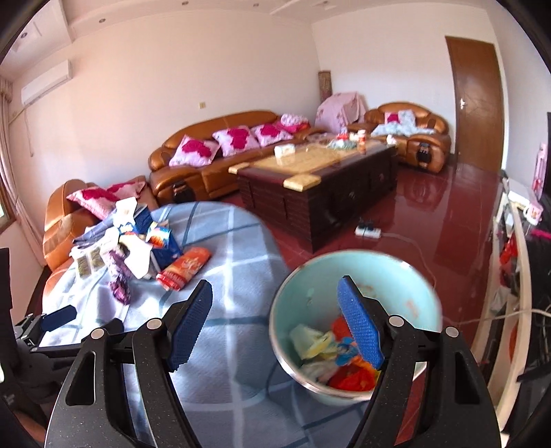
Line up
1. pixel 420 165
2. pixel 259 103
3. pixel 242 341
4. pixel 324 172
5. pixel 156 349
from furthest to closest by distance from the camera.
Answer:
1. pixel 259 103
2. pixel 420 165
3. pixel 324 172
4. pixel 242 341
5. pixel 156 349

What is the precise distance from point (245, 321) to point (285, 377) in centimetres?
16.0

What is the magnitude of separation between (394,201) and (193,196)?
6.043 ft

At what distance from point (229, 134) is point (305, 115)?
187.6 centimetres

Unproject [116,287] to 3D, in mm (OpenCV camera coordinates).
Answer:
(-258, 100, 271)

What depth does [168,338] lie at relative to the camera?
0.068 meters

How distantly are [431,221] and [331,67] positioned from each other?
3737 mm

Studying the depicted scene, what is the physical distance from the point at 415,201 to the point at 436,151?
3.009 feet

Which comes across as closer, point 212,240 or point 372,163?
point 212,240

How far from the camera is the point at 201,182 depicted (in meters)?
1.972

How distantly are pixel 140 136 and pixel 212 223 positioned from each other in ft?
8.586

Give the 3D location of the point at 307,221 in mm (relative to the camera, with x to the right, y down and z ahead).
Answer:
(190, -30, 1156)

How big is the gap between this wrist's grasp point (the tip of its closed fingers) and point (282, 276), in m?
0.167

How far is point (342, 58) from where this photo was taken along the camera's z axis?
297.8 centimetres

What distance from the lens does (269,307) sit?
24.9cm

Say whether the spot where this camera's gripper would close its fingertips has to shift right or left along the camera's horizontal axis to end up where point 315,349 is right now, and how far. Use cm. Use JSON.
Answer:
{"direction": "right", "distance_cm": 6.0}

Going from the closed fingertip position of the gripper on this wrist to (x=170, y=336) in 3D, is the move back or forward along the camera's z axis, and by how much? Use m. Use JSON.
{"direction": "back", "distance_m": 0.061}

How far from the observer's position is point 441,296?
0.754 metres

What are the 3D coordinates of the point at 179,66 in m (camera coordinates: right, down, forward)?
(-1.300, -2.223, 2.118)

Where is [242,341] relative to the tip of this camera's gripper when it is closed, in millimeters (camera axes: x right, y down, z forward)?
(-33, 86, 73)

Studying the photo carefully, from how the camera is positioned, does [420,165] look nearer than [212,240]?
No

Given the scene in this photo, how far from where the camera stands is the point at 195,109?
2.497 meters

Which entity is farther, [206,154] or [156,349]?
[206,154]

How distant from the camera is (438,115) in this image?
6.672ft

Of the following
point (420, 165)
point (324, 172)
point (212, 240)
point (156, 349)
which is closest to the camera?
point (156, 349)

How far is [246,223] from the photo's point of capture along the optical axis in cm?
41.7

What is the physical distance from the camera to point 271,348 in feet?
0.721
